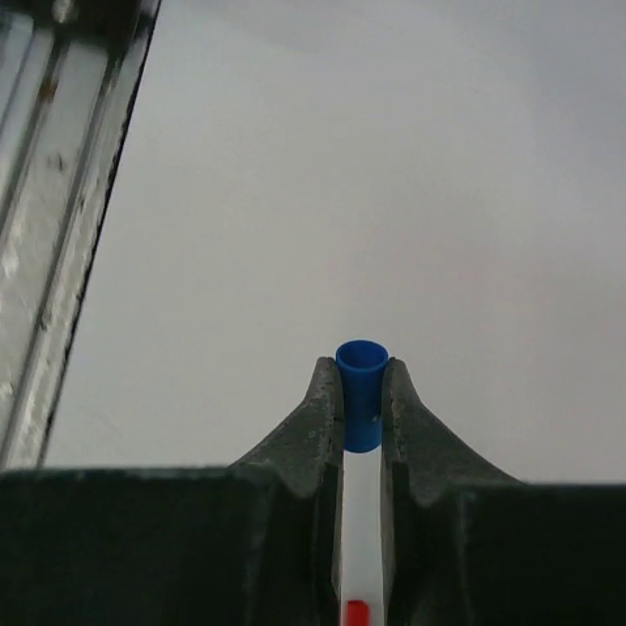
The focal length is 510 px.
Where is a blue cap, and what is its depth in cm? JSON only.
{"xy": [362, 391], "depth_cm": 13.5}
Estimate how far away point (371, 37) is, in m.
0.42
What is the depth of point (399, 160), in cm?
40.4
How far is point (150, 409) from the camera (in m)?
0.29
